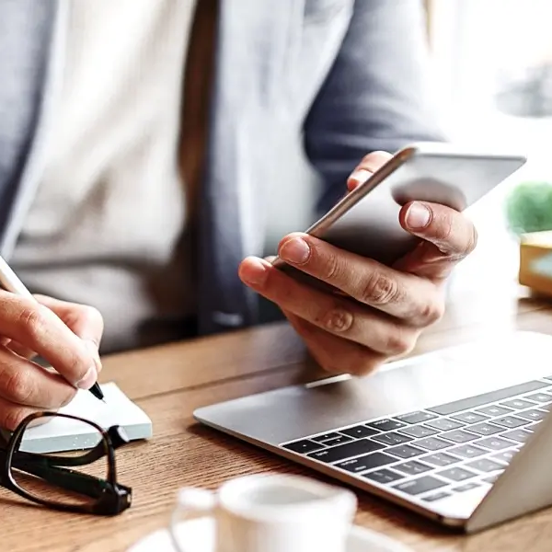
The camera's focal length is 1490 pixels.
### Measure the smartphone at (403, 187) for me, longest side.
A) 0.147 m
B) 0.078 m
A)

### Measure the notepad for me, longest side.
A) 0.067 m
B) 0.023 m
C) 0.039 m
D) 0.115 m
A)

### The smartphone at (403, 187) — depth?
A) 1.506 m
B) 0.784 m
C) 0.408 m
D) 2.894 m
B)

